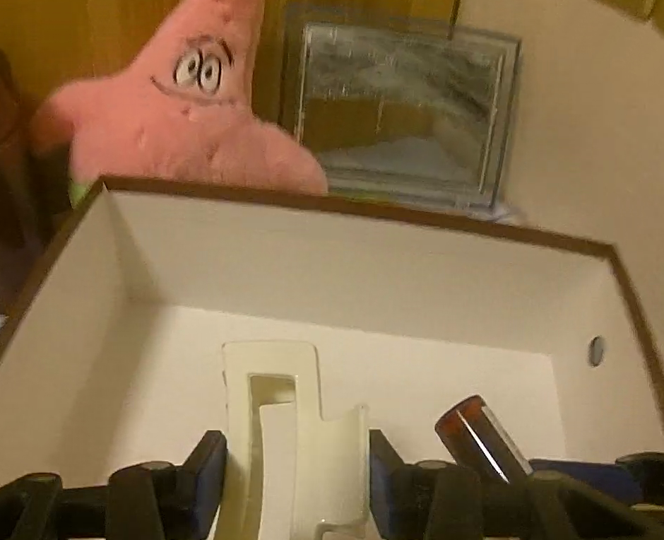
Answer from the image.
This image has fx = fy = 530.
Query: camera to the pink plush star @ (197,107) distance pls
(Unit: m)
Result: 0.351m
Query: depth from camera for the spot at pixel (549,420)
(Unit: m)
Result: 0.350m
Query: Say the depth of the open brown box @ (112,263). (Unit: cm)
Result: 34.3cm
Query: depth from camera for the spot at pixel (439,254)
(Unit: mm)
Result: 333mm
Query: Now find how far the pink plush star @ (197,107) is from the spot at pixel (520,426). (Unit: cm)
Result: 31.9cm
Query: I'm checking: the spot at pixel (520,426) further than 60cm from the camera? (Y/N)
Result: N
